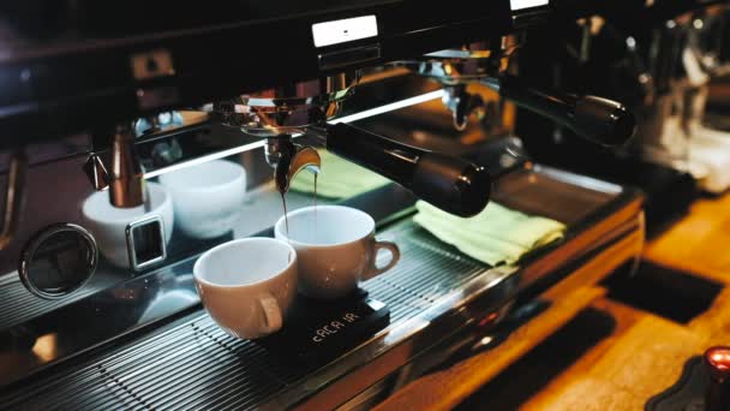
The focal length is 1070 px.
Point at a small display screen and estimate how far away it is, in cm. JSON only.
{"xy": [345, 30], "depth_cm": 75.7}
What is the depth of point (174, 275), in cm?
97.0
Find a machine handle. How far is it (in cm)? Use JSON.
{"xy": [416, 168], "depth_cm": 76.4}
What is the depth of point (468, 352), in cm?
94.9
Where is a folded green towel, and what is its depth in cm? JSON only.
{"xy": [490, 232], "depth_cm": 108.2}
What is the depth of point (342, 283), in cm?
92.6
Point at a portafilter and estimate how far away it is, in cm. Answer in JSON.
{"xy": [348, 143], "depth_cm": 81.9}
